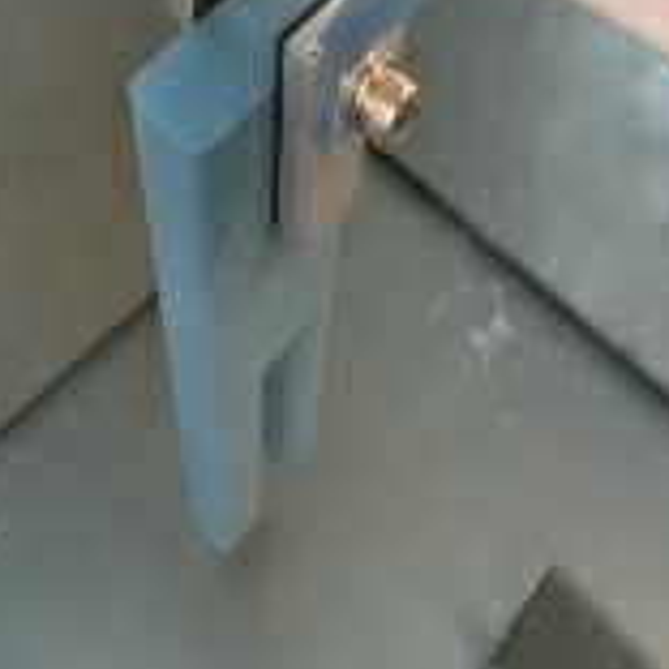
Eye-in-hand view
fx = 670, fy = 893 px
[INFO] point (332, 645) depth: 290mm.
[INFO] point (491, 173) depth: 395mm.
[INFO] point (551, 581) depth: 280mm.
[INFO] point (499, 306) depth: 386mm.
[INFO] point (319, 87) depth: 120mm.
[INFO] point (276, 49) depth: 127mm.
